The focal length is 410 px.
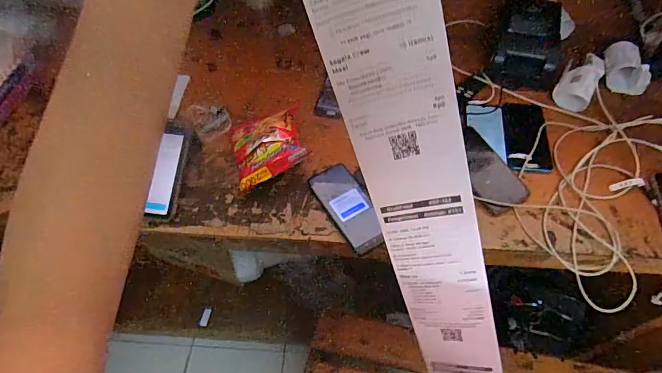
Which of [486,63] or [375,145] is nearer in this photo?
[375,145]

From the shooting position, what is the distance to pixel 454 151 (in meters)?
0.305

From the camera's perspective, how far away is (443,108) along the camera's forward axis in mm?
285

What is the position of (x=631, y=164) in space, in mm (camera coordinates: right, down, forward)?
(540, -40, 744)

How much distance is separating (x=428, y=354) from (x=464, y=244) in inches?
6.64

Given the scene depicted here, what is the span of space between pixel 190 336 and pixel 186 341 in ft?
0.059

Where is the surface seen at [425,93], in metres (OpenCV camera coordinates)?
(0.065, -0.063, 0.282)

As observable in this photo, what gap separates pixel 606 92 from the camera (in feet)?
2.902

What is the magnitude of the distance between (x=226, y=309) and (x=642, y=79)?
4.014 ft

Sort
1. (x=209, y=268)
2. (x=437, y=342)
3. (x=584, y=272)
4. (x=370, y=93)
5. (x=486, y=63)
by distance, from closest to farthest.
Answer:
(x=370, y=93) < (x=437, y=342) < (x=584, y=272) < (x=486, y=63) < (x=209, y=268)

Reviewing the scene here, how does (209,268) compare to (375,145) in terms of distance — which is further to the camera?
(209,268)

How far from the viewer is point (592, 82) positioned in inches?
32.38

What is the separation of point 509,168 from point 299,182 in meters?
0.373

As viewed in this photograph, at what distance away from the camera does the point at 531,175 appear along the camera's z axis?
0.739 meters

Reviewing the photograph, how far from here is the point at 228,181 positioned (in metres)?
0.739

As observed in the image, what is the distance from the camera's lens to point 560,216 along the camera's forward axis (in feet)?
2.283

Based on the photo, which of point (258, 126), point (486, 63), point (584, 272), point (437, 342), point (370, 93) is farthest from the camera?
point (486, 63)

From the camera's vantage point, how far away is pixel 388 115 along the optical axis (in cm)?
29.5

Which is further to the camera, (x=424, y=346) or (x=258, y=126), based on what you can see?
(x=258, y=126)

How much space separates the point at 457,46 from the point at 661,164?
0.456 m

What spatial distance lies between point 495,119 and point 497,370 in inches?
20.29

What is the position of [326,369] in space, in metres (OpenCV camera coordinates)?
(-0.010, 0.389, 0.881)

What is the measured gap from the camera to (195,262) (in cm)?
126.7
